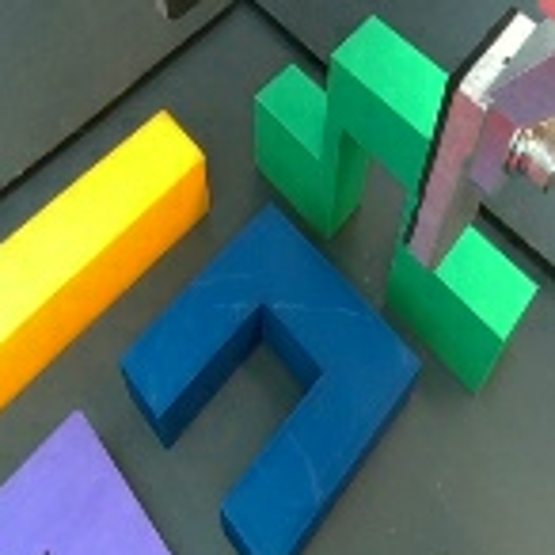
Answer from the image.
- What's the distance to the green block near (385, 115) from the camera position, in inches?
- 10.1 inches
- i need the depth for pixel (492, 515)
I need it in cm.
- 28.3 centimetres
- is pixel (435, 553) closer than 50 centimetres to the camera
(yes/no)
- yes
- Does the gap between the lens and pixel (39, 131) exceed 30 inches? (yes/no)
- no
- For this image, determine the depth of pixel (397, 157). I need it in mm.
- 263 millimetres
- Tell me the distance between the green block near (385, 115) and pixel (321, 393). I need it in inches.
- 3.8 inches
